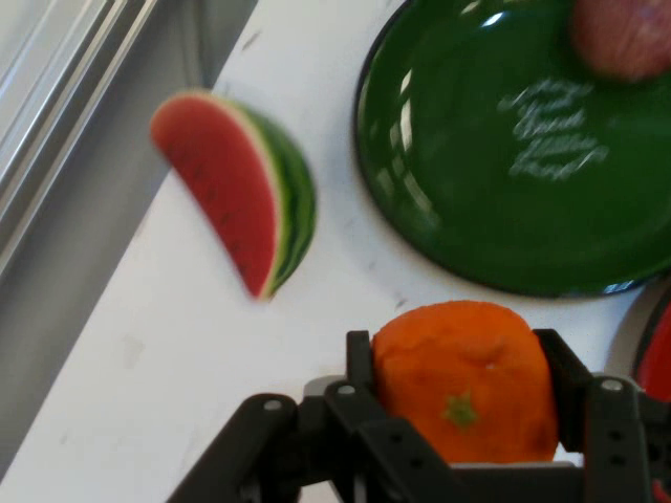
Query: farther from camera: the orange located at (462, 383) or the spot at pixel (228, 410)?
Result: spot at pixel (228, 410)
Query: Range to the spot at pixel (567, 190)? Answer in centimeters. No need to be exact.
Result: 38
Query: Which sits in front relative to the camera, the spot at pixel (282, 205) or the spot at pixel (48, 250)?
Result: spot at pixel (282, 205)
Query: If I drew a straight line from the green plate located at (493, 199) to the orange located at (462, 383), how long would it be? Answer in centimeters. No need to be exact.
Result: 25
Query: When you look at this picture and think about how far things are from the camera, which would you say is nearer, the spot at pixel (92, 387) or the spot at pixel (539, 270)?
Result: spot at pixel (539, 270)
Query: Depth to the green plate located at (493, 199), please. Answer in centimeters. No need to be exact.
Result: 39
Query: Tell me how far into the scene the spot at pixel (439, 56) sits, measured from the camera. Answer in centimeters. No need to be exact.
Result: 41
